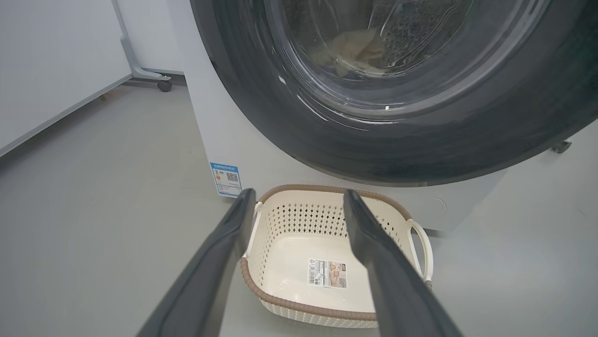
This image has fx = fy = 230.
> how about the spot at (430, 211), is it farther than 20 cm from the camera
yes
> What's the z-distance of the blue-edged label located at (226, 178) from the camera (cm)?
54.1 cm
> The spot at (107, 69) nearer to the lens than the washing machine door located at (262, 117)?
no
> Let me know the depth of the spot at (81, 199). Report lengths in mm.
609 mm
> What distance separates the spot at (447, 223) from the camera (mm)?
505 mm
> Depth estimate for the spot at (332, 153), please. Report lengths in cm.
38.6 cm
